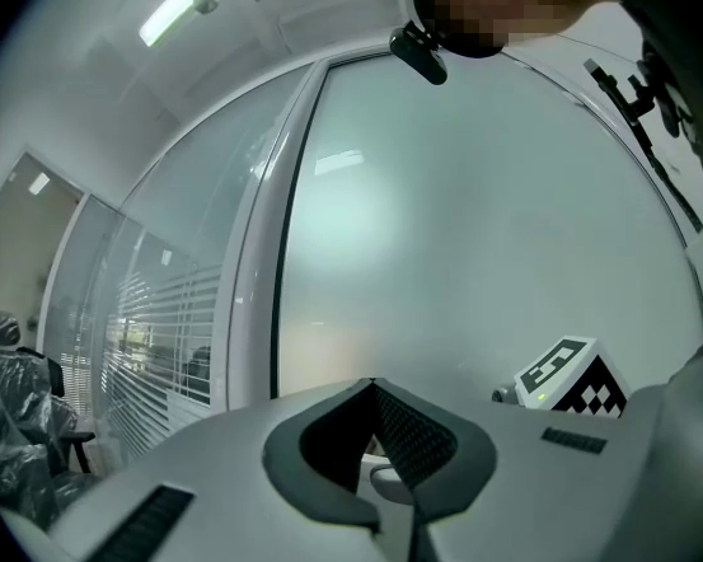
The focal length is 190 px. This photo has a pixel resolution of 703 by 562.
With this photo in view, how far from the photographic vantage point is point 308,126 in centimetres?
40.9

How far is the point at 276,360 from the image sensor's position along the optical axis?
0.775 ft

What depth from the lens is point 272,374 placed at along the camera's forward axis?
0.225 meters

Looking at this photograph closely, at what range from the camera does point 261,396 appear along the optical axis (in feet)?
0.661

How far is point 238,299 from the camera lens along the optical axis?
22.3cm
